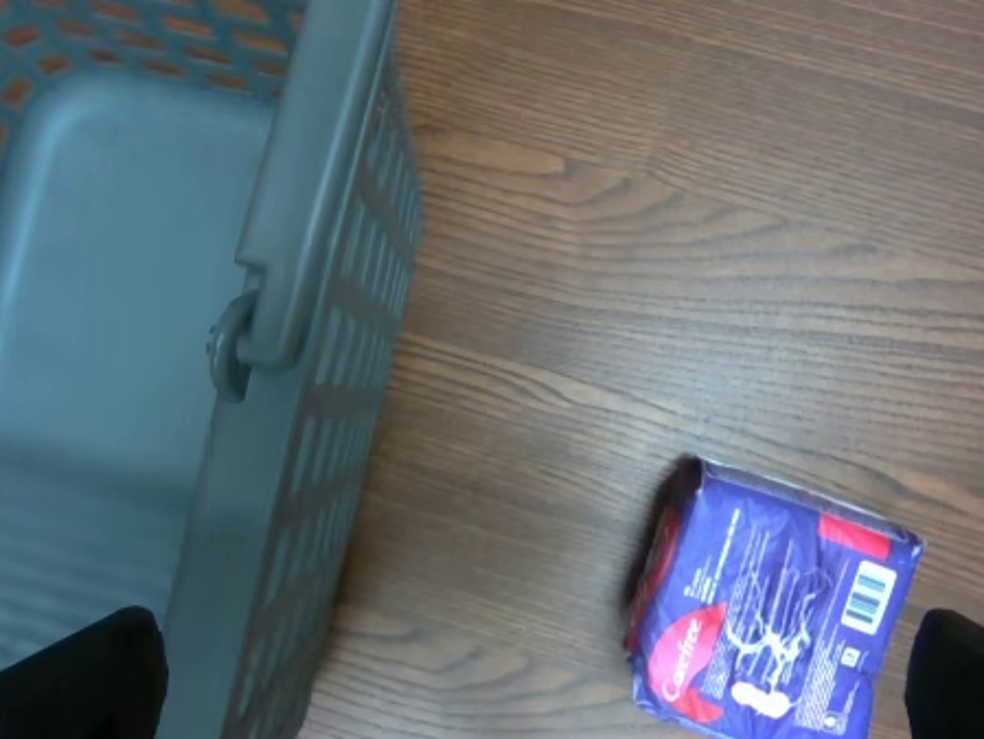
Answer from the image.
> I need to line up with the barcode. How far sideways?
17.2 cm right
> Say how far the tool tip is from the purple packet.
~28.7 cm
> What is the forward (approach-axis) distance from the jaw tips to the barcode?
~20.2 cm
